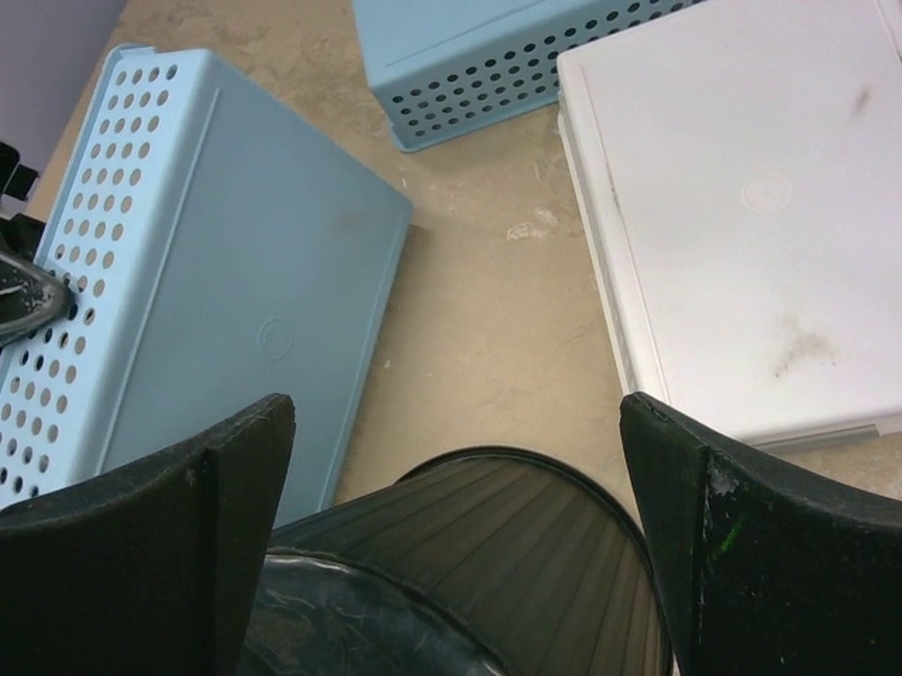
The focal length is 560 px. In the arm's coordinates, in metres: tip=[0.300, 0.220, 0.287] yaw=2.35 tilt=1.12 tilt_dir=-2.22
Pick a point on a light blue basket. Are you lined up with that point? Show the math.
Light blue basket: pixel (223, 245)
Going straight down, the gripper lands at: (567, 440)
Error right in the image ≈ -0.157 m
Error up in the image ≈ 0.099 m
Image right, in the arm's axes = (cos(yaw), sin(yaw)) = (cos(2.35), sin(2.35)) = (-0.703, 0.711)
Image up, in the arm's axes = (-sin(yaw), cos(yaw)) = (-0.711, -0.703)
Move = error right * image right + error up * image up = -0.157 * (-0.703, 0.711) + 0.099 * (-0.711, -0.703) = (0.040, -0.181) m
New position = tip + move = (0.300, 0.220) + (0.040, -0.181) = (0.340, 0.039) m
Distance to move = sqrt(0.040^2 + (-0.181)^2) = 0.185 m
Lined up (within 0.02 m)? 0.185 >= 0.02, so no
